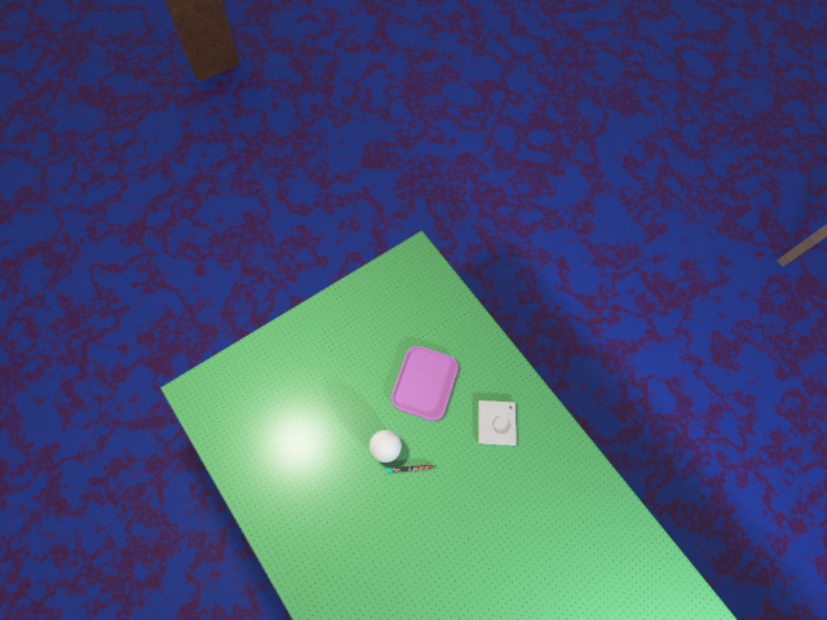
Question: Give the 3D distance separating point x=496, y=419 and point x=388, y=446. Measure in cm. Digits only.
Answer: 23.1

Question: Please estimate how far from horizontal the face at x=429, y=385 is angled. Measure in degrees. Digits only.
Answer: 0

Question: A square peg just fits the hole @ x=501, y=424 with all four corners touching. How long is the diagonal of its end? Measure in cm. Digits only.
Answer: 3.7

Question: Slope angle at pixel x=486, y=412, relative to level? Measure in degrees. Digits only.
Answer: 1

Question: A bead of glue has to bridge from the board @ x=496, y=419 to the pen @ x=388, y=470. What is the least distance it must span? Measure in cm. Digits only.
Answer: 9.4

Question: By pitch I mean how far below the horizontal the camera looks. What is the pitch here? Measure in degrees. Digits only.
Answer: 67

